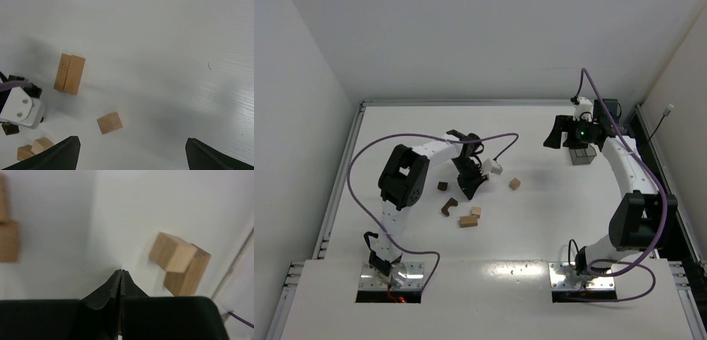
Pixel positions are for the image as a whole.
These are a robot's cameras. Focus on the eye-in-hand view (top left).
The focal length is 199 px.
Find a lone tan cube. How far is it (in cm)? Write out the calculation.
Location: (109, 123)
Edge pixels: (99, 127), (120, 119)
Apparent span = √((120 − 99)² + (127 − 119)²) = 22 px
Physical span ≈ 4.0 cm
Depth = focal length × physical span ÷ apparent span = 199 × 4.0 ÷ 22 = 36.2 cm
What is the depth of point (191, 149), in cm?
13.7
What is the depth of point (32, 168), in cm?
8.6
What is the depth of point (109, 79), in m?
0.370
